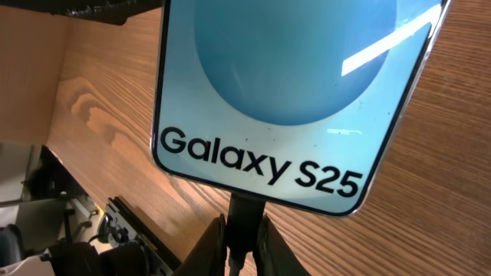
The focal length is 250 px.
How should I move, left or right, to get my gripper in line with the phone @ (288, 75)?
right

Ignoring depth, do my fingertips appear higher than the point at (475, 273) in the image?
yes

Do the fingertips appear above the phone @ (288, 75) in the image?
no

